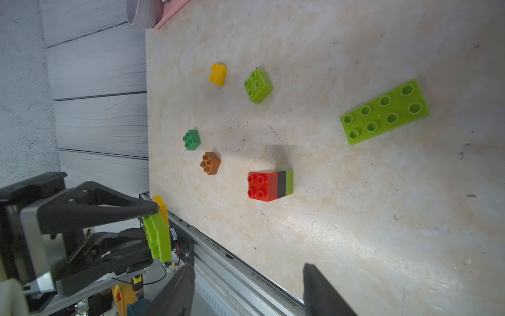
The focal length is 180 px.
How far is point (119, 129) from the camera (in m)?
0.612
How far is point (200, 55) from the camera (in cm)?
37.2
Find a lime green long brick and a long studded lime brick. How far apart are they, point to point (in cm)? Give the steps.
Lime green long brick: at (156, 229), depth ≈ 15.1 cm
Long studded lime brick: at (400, 107), depth ≈ 15.6 cm
Difference in the image plane ≈ 23.5 cm
Depth difference = 15.6 − 15.1 = 0.5 cm
Distance = √(difference in the image plane² + depth difference²) = √(23.5² + 0.5²) = 23.5 cm
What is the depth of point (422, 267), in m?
0.161
